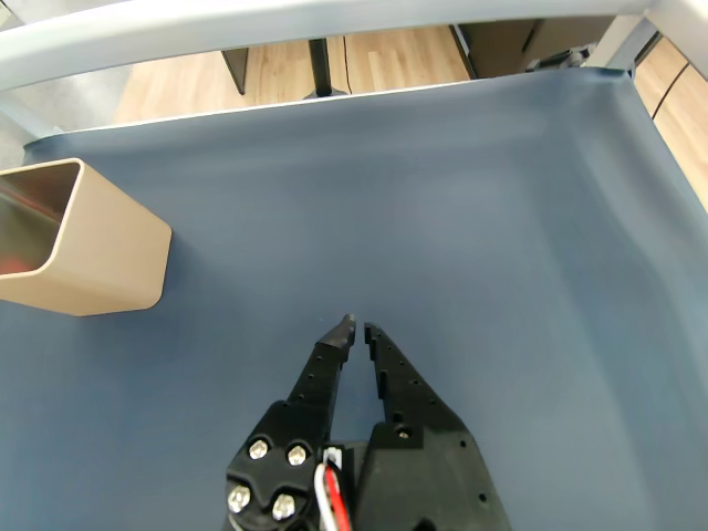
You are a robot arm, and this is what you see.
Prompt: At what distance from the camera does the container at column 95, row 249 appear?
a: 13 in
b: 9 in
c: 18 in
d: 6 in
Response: d

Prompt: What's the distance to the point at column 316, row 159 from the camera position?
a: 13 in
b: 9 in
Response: b

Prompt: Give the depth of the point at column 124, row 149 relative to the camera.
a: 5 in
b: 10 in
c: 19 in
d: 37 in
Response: b

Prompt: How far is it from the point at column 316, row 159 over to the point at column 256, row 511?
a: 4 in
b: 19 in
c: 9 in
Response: c

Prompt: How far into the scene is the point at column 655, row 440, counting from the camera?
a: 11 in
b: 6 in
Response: b

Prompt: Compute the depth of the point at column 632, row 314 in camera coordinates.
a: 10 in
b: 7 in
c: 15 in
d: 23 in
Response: b

